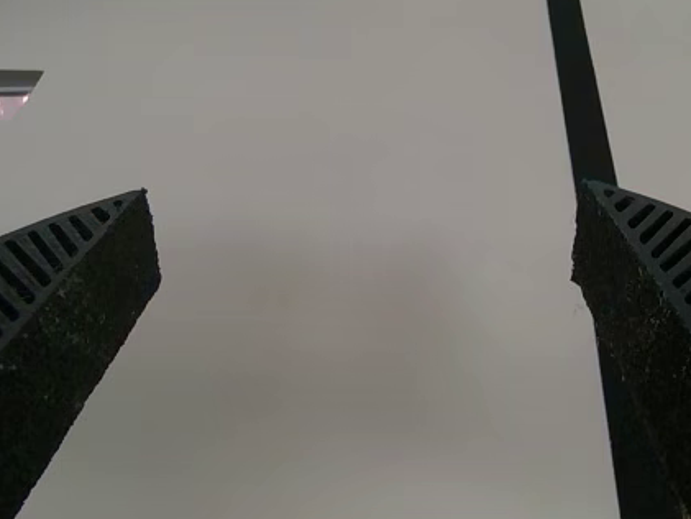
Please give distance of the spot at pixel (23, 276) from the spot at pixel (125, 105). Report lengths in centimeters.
Roughly 34.9 cm
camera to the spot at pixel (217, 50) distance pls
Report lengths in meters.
Roughly 0.444 m
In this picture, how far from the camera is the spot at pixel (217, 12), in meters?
Roughly 0.469 m
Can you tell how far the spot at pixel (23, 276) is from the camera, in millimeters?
Roughly 96 mm
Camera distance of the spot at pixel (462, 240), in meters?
Roughly 0.338 m
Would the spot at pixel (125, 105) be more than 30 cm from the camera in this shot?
Yep
